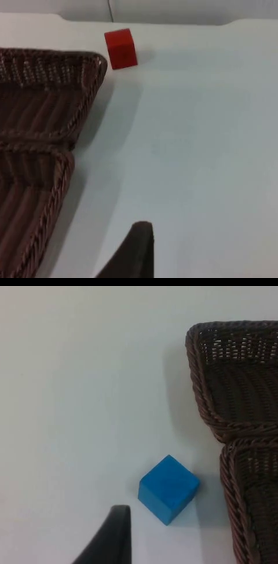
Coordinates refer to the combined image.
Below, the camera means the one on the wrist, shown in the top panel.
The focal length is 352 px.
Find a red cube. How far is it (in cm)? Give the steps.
Position in the image: (121, 48)
Endpoints: (117, 31), (125, 67)
Size in the image = sqrt((125 - 117)^2 + (67 - 31)^2) = 37 px
Actual size ≈ 6.6 cm
Distance from the camera = focal length * actual size / size in the image = 352 * 6.6 / 37 = 62.8 cm
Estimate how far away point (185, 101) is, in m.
0.589
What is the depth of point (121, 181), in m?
0.491
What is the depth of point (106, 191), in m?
0.482
